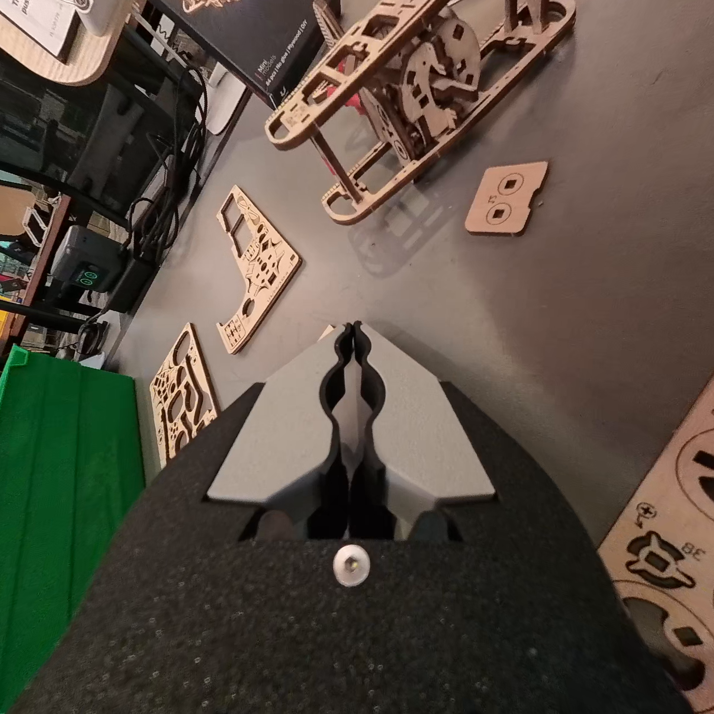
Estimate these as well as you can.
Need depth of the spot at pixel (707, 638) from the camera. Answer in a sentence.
The camera is 6.9 centimetres from the spot at pixel (707, 638).
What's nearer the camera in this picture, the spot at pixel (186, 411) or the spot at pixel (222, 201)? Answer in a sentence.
That would be the spot at pixel (186, 411).
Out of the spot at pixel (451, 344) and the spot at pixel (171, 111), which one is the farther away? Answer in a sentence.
I think the spot at pixel (171, 111).
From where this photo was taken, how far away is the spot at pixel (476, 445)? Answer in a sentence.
I'd estimate 7.6 centimetres.
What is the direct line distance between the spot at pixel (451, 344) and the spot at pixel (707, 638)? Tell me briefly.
approx 10.0 centimetres
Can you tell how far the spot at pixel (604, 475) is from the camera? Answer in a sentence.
The spot at pixel (604, 475) sits about 8.9 centimetres away.
